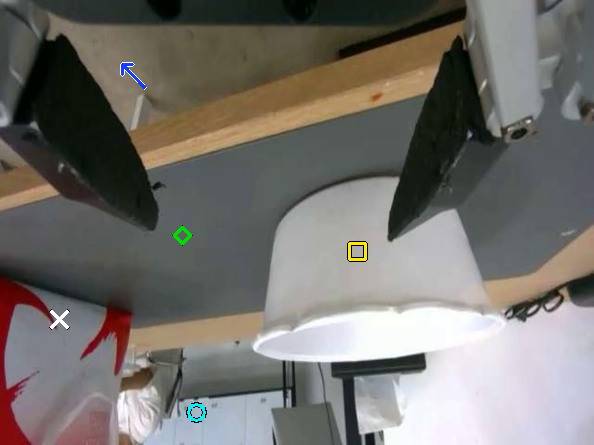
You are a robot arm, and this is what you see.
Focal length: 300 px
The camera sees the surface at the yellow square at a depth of 23.2 centimetres.
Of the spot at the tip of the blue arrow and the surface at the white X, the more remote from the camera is the spot at the tip of the blue arrow.
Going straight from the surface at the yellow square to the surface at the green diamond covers 19.7 centimetres.
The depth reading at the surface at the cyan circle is 293.9 centimetres.
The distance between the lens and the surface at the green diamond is 32.8 centimetres.
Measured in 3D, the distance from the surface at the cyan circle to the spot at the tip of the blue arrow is 263.1 centimetres.
